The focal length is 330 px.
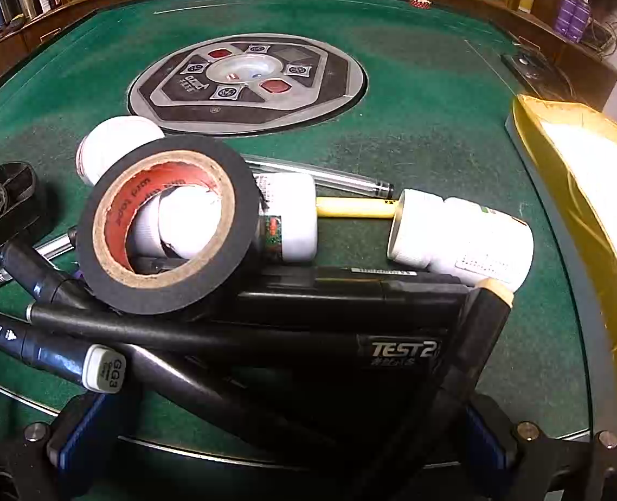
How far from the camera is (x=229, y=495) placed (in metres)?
0.08

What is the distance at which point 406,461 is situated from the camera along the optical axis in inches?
2.83

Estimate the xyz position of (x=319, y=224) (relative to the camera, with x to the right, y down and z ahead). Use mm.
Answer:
(5, -12, 150)

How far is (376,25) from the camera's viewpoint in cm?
34.0

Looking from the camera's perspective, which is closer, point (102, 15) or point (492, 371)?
point (492, 371)

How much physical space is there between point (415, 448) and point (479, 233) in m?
0.08

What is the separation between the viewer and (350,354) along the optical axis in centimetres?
8.7

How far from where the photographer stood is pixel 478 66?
0.30m

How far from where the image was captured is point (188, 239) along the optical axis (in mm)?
105

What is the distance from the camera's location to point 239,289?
9.3 cm

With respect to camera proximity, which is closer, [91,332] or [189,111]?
[91,332]

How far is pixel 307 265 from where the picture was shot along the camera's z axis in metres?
0.13

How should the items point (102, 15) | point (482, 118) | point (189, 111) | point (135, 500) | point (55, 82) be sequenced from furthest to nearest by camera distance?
1. point (102, 15)
2. point (55, 82)
3. point (482, 118)
4. point (189, 111)
5. point (135, 500)

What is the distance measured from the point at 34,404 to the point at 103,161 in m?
0.11

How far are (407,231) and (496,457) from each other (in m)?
0.08

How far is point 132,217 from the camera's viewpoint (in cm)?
10.3

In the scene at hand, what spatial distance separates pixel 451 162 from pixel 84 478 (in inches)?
8.84

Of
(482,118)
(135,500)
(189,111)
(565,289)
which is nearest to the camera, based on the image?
(135,500)

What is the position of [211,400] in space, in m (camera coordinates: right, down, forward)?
(-0.026, 0.041, 0.082)

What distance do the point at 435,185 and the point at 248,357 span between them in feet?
0.45

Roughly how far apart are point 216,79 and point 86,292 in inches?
7.94

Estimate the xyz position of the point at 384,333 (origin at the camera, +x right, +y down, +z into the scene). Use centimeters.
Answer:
(2.2, 2.4, 9.3)
